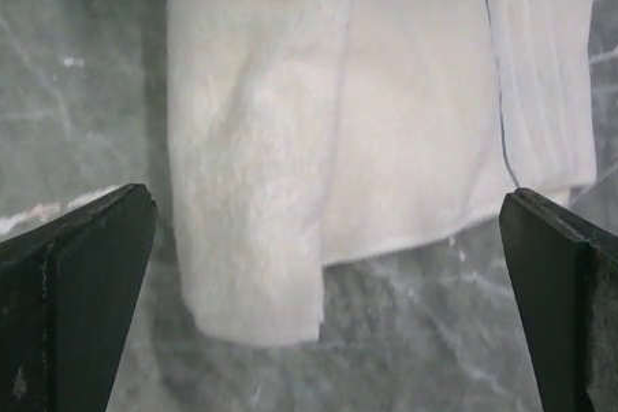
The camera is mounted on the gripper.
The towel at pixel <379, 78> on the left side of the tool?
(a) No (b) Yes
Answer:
a
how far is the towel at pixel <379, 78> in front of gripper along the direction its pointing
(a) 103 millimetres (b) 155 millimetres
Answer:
a
